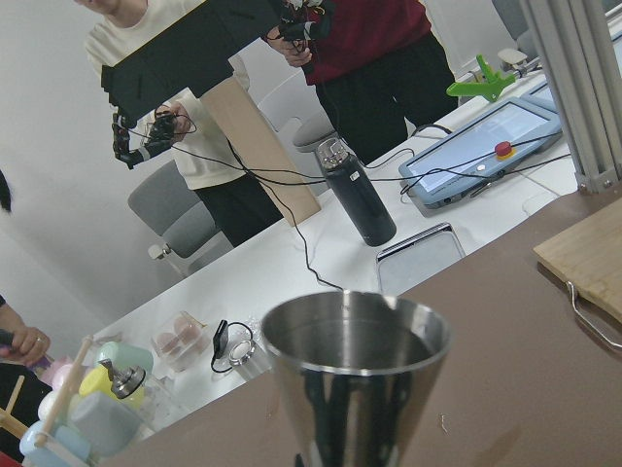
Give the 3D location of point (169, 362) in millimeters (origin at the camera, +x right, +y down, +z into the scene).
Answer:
(-289, 257, 922)

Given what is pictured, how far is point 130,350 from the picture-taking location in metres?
0.822

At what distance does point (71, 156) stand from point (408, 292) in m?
2.163

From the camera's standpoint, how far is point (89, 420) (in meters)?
0.672

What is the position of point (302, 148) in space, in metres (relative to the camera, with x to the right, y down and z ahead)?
(-0.036, -0.362, 1.864)

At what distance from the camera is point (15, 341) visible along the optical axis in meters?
1.011

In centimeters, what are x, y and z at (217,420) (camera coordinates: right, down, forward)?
(-12.3, 24.0, 58.9)

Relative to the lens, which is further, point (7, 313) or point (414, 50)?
point (414, 50)

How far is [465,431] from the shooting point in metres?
0.401

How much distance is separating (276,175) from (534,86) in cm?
63.3

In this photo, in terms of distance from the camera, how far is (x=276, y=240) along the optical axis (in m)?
1.174

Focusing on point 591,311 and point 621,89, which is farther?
point 621,89

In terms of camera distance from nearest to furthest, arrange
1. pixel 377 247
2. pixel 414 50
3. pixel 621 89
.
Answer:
pixel 621 89 < pixel 377 247 < pixel 414 50

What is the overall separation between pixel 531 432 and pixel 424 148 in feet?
2.770

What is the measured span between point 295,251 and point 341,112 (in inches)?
24.84

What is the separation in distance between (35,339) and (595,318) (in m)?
1.112

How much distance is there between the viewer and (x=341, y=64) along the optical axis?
4.526 feet

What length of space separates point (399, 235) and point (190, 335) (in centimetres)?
47.5

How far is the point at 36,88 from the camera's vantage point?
207.8 cm

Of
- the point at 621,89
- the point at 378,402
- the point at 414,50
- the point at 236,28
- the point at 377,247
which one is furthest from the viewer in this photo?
the point at 414,50

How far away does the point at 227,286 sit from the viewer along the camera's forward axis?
3.665ft

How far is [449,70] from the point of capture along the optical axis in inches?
58.14
